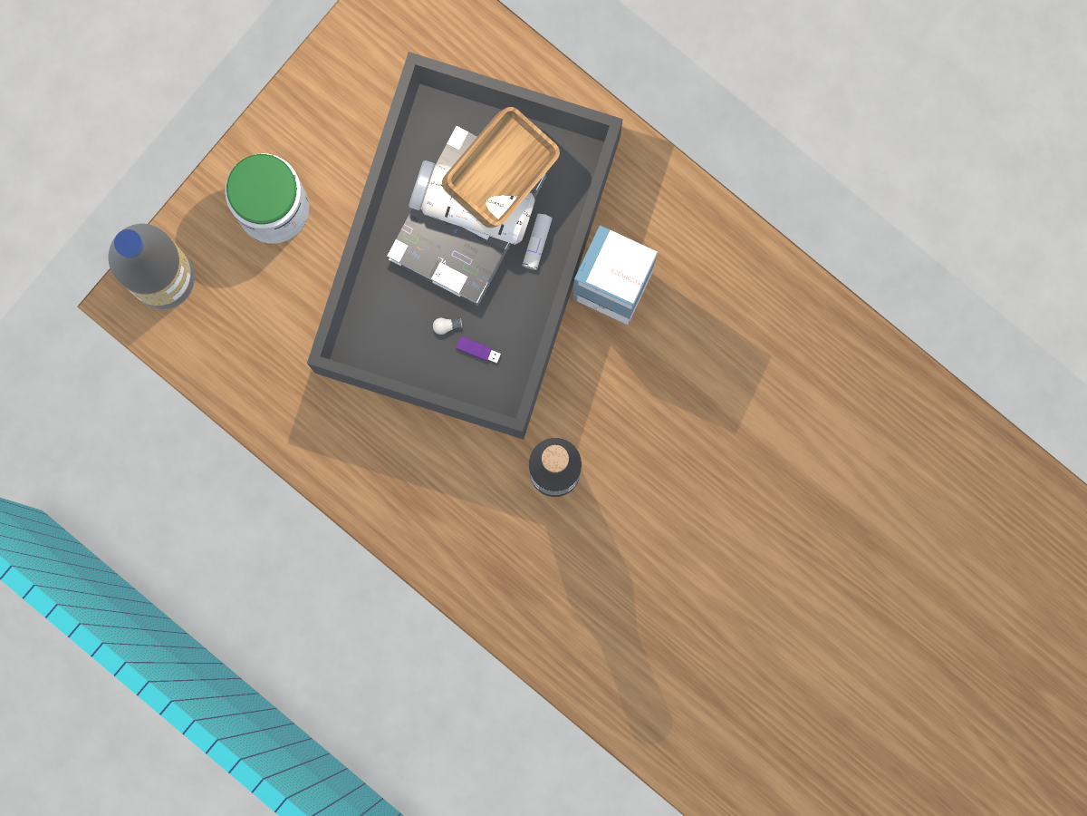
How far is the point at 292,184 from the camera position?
11.439 ft

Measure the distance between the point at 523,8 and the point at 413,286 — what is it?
39.48 inches

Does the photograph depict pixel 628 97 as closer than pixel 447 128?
No

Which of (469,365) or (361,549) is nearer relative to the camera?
(469,365)

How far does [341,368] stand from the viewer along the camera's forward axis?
3502 mm

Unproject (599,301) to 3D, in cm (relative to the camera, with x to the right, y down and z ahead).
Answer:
(6.4, -12.3, 353.1)

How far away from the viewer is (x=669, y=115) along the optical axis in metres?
4.503

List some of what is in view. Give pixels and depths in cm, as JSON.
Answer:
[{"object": "bottle", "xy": [151, 267], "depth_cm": 341.0}, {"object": "jar", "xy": [267, 198], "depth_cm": 348.5}]

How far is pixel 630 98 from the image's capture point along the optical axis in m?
4.505

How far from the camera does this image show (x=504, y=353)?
3620 mm

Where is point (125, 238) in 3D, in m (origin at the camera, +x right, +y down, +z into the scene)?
(-0.456, -0.185, 3.332)

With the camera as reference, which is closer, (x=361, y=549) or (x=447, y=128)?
(x=447, y=128)

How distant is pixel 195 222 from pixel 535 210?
406 mm

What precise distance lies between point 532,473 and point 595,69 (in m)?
1.192

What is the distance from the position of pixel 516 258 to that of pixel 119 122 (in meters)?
1.085

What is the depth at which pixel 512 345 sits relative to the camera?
3.621 meters

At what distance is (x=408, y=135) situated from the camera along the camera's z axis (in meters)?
3.643

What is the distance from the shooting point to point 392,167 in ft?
11.940
